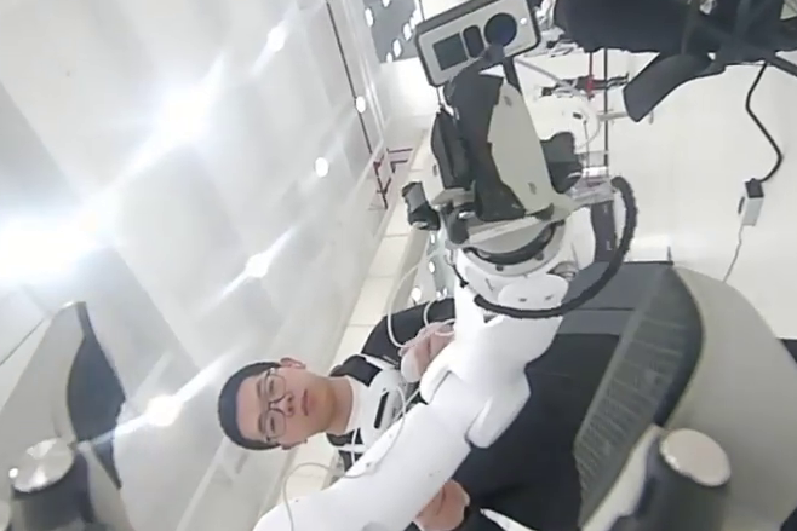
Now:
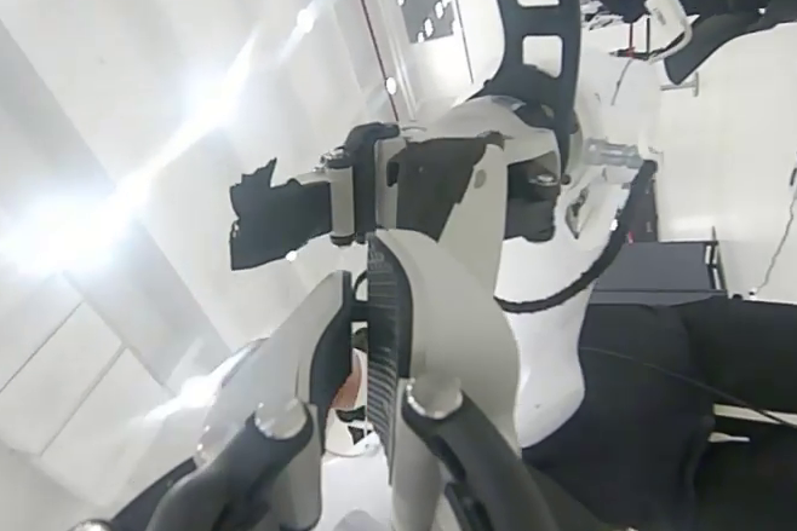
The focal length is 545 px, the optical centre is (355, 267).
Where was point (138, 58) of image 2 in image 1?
[107, 72]
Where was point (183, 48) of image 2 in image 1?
[153, 63]
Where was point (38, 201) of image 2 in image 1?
out of view
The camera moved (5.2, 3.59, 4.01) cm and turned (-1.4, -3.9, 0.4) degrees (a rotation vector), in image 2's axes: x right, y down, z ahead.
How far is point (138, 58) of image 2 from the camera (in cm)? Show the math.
Match in image 1: (107, 72)
Lens distortion: small
With the camera's turn undone = (107, 72) rotated by (1.4, 3.9, -0.4) degrees = (147, 64)
Parallax in x = 147 - 138 = 9 px, too small to triangulate
Depth ~ 418.2 cm
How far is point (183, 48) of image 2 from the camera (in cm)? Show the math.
Match in image 1: (153, 63)
Lens distortion: small
With the camera's turn undone = (153, 63) rotated by (1.4, 3.9, -0.4) degrees = (191, 54)
Parallax in x = 191 - 183 = 8 px, too small to triangulate
Depth ~ 446.9 cm
